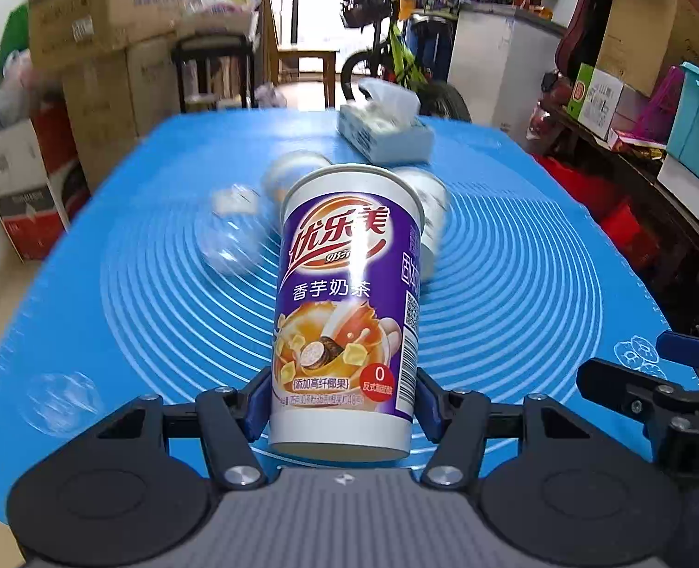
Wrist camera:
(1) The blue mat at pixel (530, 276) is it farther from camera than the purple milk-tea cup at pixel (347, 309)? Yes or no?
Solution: Yes
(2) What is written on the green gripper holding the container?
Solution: The gripper holding the container is black and grey, not green, and no writing can be made out on it.
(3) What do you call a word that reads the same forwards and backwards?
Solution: A word that reads the same both ways is called a palindrome.
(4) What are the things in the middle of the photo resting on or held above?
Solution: A table with a blue covering
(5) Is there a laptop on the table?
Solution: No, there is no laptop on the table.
